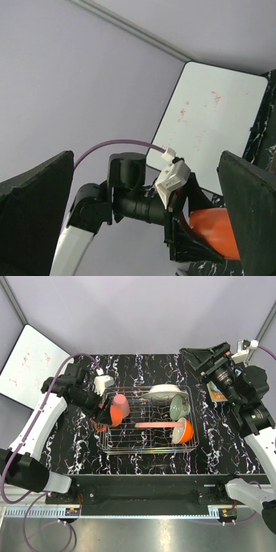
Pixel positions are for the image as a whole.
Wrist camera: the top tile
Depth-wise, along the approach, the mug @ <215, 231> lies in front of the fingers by 1.7 inches.
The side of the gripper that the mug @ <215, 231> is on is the right.
